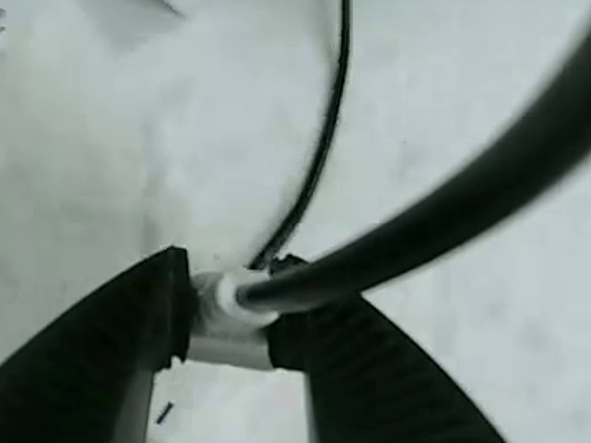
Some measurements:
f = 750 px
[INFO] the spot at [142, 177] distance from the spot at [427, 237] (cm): 19.0
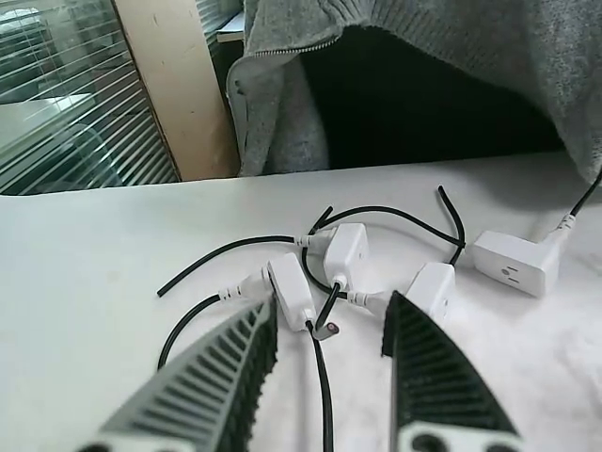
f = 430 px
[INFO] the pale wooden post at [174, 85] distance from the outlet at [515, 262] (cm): 79.4
